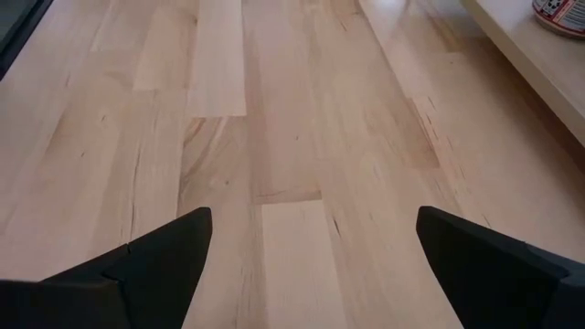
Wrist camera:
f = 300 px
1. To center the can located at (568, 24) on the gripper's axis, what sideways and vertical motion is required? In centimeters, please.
You'd move 21.3 centimeters right and 8.0 centimeters up.
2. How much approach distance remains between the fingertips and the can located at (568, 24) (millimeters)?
Approximately 168 millimeters.
